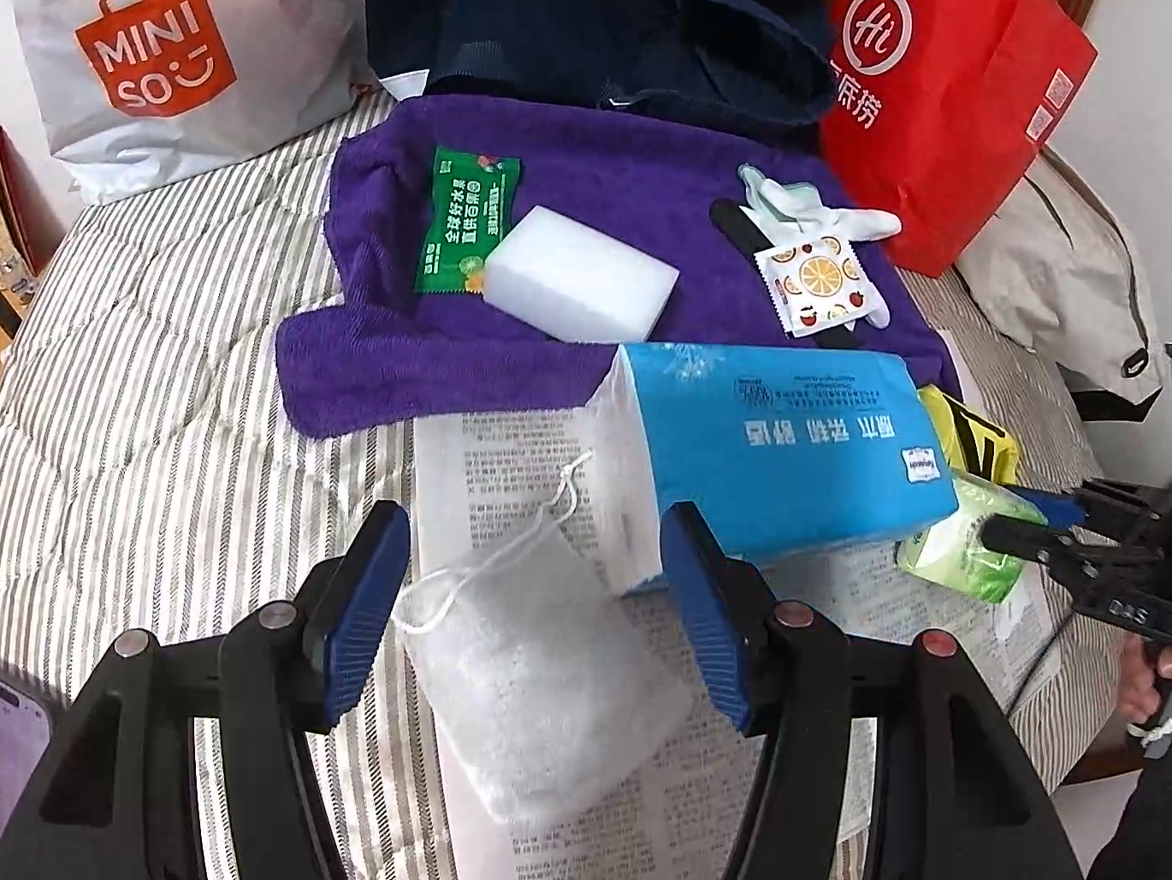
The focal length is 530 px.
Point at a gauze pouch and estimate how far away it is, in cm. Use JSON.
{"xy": [550, 700], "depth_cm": 16.9}
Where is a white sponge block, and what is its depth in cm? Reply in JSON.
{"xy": [559, 275], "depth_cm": 23.3}
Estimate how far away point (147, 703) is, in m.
0.050
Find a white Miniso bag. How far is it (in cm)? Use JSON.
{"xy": [180, 24], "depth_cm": 19.1}
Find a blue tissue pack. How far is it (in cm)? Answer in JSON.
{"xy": [792, 448], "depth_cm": 17.4}
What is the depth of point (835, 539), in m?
0.163
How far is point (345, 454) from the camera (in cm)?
21.6
